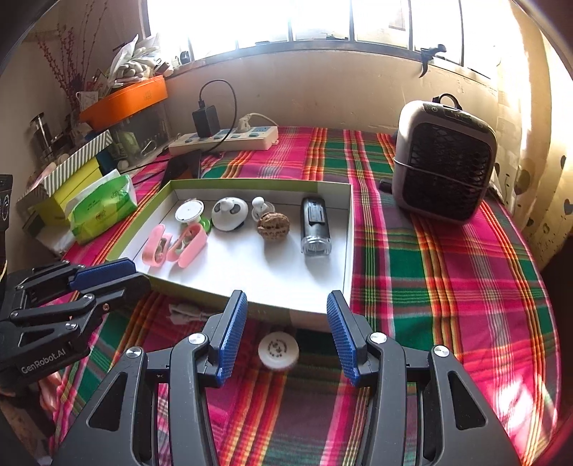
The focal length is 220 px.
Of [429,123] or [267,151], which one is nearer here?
[429,123]

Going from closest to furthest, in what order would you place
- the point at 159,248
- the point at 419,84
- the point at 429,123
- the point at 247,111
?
the point at 429,123 < the point at 159,248 < the point at 419,84 < the point at 247,111

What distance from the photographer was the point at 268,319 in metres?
0.16

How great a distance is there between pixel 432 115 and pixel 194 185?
28.9 cm

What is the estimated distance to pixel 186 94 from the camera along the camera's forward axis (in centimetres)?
47.8

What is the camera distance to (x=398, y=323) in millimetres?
149

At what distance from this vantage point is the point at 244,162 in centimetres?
35.2

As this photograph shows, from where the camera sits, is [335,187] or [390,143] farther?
[390,143]

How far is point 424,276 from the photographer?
0.577ft

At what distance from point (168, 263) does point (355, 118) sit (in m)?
0.49

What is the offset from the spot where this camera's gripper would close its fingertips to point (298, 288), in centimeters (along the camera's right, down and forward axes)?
(1.0, 0.4, 5.4)

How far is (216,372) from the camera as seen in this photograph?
0.07 metres

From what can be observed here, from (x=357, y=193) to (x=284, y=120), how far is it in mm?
347

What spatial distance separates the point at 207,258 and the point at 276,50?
1.603 feet

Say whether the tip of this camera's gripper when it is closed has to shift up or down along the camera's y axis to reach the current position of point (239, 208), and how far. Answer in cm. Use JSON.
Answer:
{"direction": "up", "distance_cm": 7.1}

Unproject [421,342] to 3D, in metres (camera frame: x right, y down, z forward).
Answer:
(0.107, 0.080, 0.135)

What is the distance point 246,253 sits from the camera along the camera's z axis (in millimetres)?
214

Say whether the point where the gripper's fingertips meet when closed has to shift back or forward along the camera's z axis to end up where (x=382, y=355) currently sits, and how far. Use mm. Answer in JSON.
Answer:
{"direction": "back", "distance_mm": 62}

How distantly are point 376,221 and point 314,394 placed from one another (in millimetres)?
186

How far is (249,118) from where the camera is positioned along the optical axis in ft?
1.36

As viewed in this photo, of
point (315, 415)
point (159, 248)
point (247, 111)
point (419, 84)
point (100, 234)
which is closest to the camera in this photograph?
point (315, 415)

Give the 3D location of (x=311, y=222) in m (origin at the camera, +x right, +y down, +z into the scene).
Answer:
(0.024, -0.016, 0.202)

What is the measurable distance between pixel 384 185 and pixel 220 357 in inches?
11.04

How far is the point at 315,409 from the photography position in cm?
11.5

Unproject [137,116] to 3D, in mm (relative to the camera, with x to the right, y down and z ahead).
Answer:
(-382, -321, 407)

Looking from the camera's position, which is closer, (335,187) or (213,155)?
(335,187)

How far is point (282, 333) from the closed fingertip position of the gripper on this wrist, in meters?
0.03
